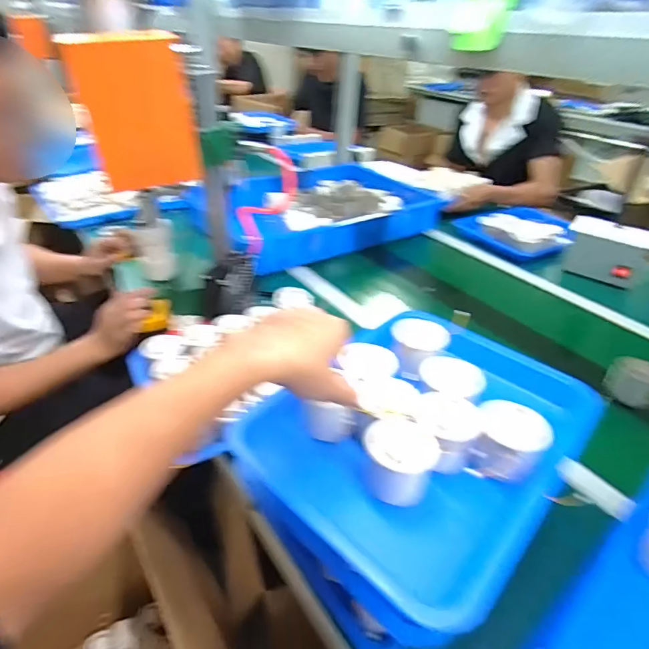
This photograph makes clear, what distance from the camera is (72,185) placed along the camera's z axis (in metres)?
1.322

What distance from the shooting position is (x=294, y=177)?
1602 mm

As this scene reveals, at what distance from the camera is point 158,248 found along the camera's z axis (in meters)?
0.823

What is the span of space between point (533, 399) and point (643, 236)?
0.706 metres

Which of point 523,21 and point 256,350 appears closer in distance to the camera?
point 256,350

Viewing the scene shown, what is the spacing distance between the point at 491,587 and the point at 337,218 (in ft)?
3.063

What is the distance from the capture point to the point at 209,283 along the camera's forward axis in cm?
76.7

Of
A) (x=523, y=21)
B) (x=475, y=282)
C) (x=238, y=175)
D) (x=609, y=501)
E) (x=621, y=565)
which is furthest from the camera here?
(x=475, y=282)

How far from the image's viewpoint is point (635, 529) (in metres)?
0.414

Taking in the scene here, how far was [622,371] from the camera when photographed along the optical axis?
69.4 centimetres

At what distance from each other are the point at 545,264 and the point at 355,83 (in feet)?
2.497

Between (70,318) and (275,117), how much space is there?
1.408m

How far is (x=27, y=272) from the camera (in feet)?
2.964

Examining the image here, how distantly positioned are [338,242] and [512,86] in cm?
93.0

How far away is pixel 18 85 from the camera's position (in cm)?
68.2

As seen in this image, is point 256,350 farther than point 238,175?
No

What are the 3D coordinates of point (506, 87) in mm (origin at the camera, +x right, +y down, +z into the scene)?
(608, -792, 1455)

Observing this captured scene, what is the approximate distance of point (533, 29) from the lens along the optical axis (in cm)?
47.8

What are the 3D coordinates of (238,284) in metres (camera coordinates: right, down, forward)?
(-0.156, -0.072, 0.784)

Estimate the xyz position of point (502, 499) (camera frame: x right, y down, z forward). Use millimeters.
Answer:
(160, 158, 392)

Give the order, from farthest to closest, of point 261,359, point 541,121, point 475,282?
1. point 541,121
2. point 475,282
3. point 261,359

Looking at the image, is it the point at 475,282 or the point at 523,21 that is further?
the point at 475,282

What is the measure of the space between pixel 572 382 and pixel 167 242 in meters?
0.703
